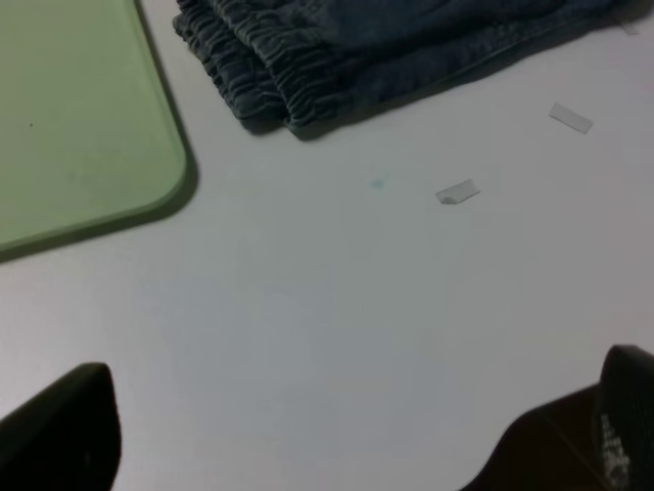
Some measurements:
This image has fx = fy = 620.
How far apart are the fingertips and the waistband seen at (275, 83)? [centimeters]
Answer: 26.6cm
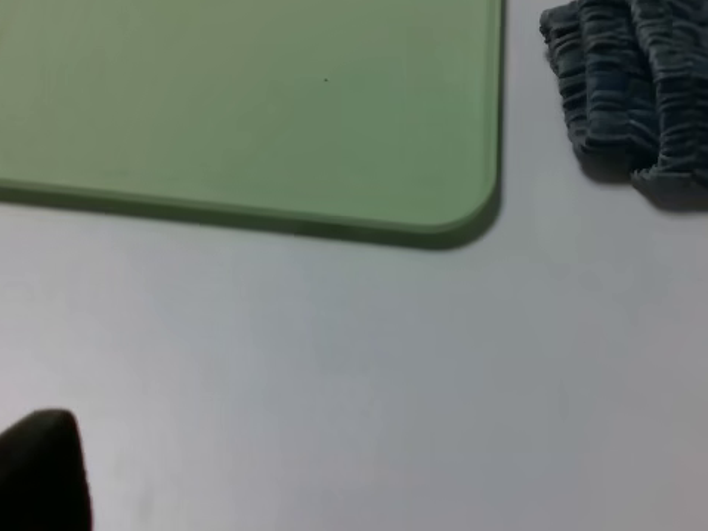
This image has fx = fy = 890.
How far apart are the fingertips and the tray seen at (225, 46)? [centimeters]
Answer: 34.5cm
